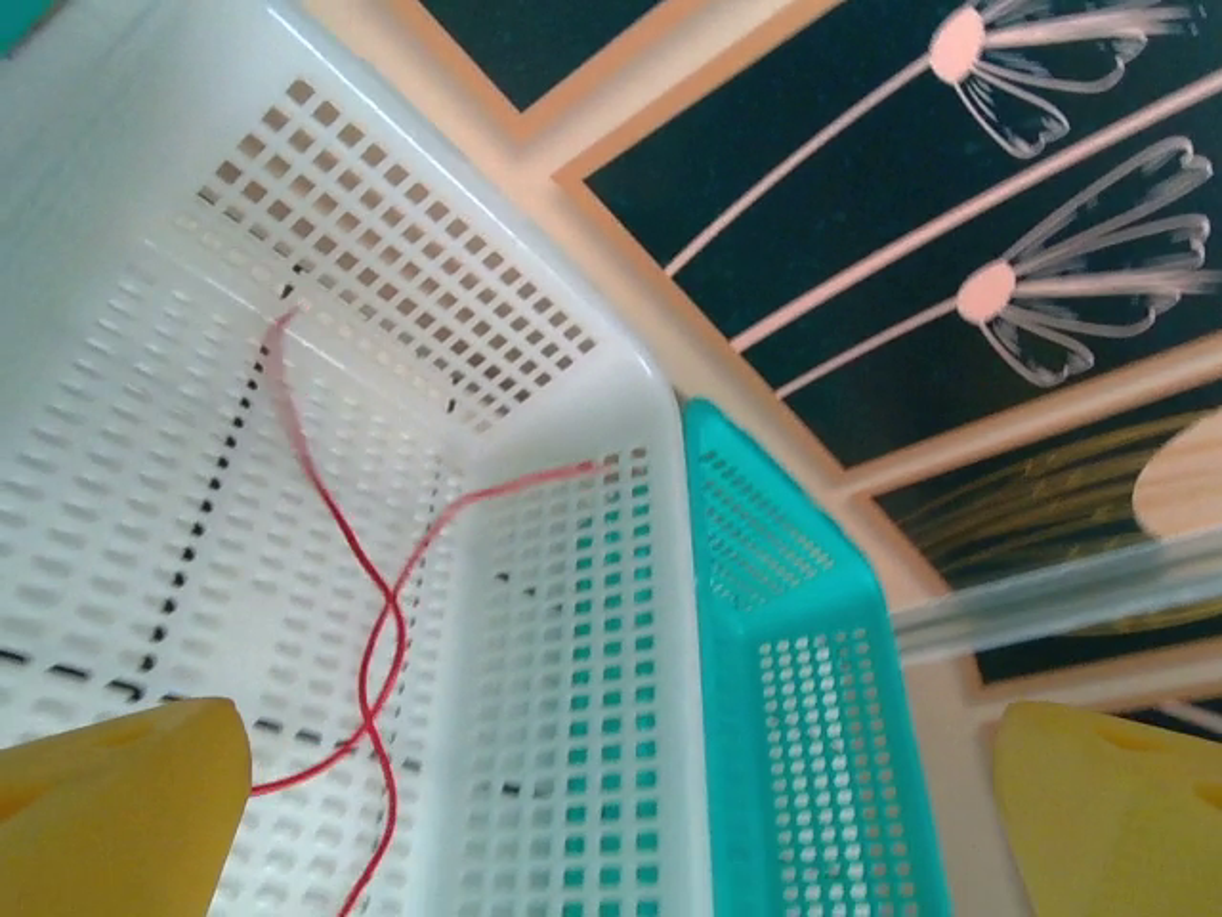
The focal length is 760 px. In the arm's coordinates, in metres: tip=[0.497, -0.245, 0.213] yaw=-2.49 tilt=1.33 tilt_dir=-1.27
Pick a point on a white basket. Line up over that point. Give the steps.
White basket: at (218, 176)
Spot straight below the gripper: left of the picture
Offset right in the picture ≈ -0.043 m, ignoring height (the point only appears right of the landing spot because of the viewpoint)
Offset up in the picture ≈ 0.220 m
Picture right, in the arm's axes = (cos(yaw), sin(yaw)) = (cos(-2.49), sin(-2.49)) = (-0.795, -0.606)
Picture up, in the arm's axes = (-sin(yaw), cos(yaw)) = (0.606, -0.795)
Move = offset right * picture right + offset up * picture up = -0.043 * (-0.795, -0.606) + 0.220 * (0.606, -0.795) = (0.168, -0.149) m
Goal = tip + move = (0.497, -0.245) + (0.168, -0.149) = (0.665, -0.394) m
Length of the move = sqrt(0.168^2 + (-0.149)^2) = 0.225 m
Lined up already (within 0.02 m)? 0.225 >= 0.02, so no
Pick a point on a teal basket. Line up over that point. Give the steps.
Teal basket: at (821, 822)
Spot straight below the gripper: left of the picture
Offset right in the picture ≈ 0.418 m
Offset up in the picture ≈ 0.093 m
Picture right, in the arm's axes = (cos(yaw), sin(yaw)) = (cos(-2.49), sin(-2.49)) = (-0.795, -0.606)
Picture up, in the arm's axes = (-sin(yaw), cos(yaw)) = (0.606, -0.795)
Move = offset right * picture right + offset up * picture up = 0.418 * (-0.795, -0.606) + 0.093 * (0.606, -0.795) = (-0.276, -0.327) m
Goal = tip + move = (0.497, -0.245) + (-0.276, -0.327) = (0.221, -0.572) m
Length of the move = sqrt((-0.276)^2 + (-0.327)^2) = 0.428 m
Lined up already (within 0.02 m)? 0.428 >= 0.02, so no
